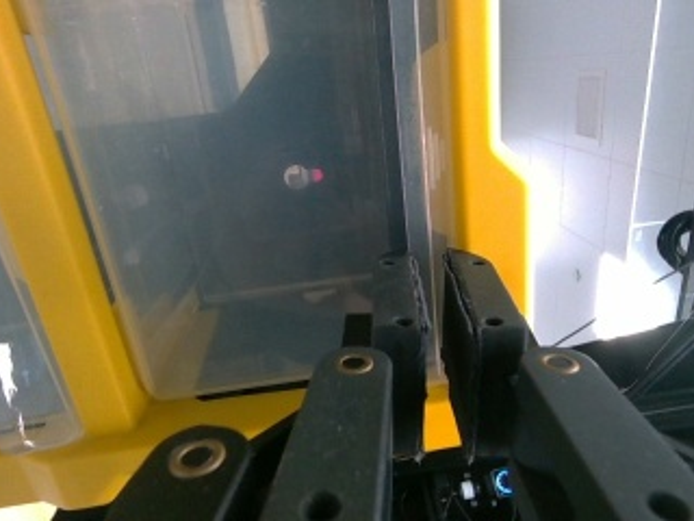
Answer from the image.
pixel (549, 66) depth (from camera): 227 cm.
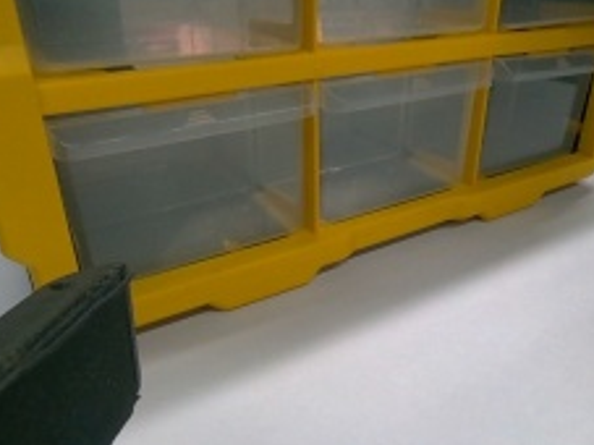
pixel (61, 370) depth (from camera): 7 cm.
